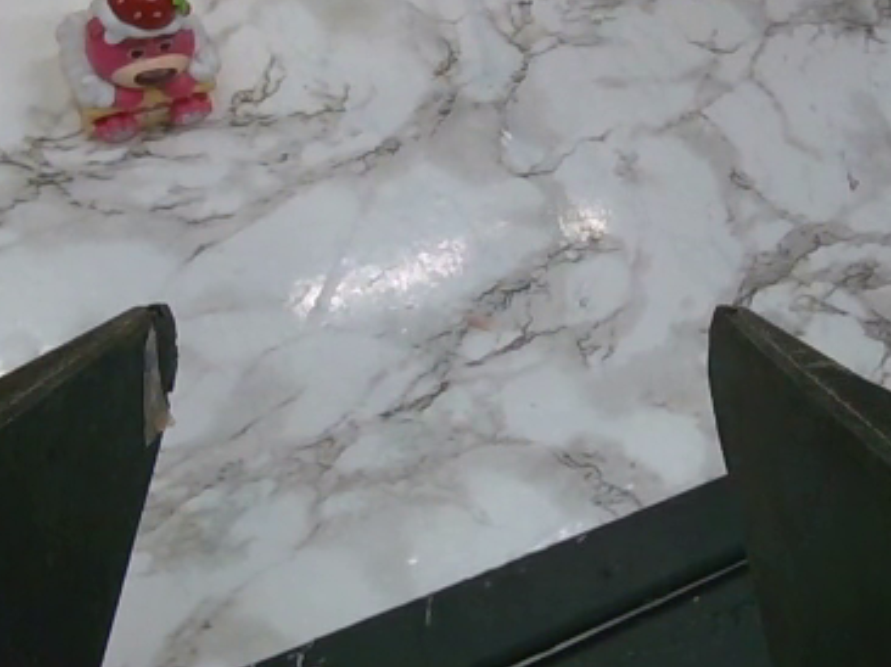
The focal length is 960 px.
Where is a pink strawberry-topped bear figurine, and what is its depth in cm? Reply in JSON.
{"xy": [139, 59], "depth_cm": 32.3}
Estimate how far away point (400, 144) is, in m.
0.400
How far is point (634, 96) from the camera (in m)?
0.450
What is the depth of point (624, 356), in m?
0.407
